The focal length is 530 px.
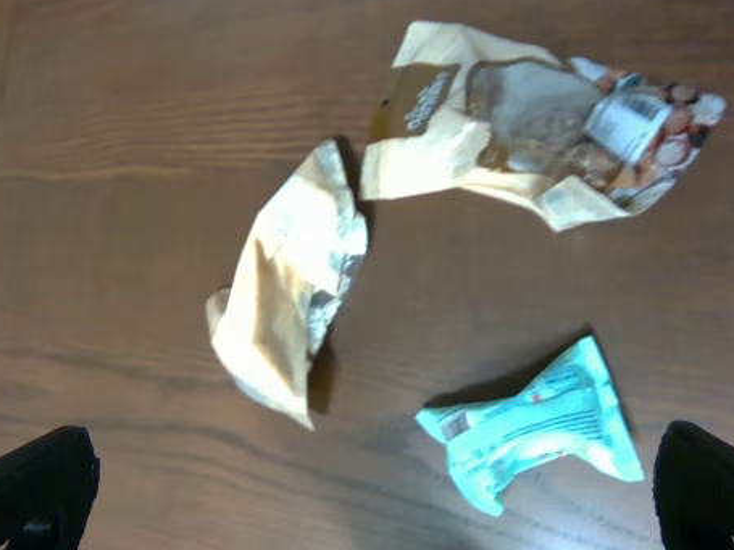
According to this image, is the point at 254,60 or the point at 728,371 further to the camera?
the point at 254,60

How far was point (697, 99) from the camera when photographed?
348 millimetres

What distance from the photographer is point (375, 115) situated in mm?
414

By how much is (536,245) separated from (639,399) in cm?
11.9

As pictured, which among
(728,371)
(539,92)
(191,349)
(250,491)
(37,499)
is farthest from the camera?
(191,349)

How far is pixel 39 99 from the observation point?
57.1 centimetres

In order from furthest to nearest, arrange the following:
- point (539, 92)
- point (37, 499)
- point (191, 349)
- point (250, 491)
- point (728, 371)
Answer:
point (191, 349) > point (250, 491) > point (539, 92) > point (728, 371) > point (37, 499)

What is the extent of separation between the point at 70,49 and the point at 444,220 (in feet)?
1.54

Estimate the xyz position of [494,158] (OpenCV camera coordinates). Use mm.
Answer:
(88, -81, 371)

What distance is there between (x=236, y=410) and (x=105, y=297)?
0.608 feet

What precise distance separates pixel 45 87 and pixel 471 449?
58.4 cm

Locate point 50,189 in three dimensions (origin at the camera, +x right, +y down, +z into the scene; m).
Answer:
(-0.342, -0.093, 0.548)

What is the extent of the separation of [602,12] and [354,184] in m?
0.22

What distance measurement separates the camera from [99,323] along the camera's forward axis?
504 mm

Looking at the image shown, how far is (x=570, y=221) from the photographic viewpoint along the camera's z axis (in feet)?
1.14

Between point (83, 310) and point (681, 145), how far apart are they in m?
0.53

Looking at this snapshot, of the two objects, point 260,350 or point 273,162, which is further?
point 273,162

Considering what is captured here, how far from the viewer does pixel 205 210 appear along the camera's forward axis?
18.70 inches

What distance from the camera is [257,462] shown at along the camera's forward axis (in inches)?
16.95

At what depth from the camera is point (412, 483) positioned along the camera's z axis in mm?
387

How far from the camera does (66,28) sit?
0.57m

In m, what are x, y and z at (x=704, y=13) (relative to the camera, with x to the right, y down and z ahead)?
(0.224, -0.175, 0.357)
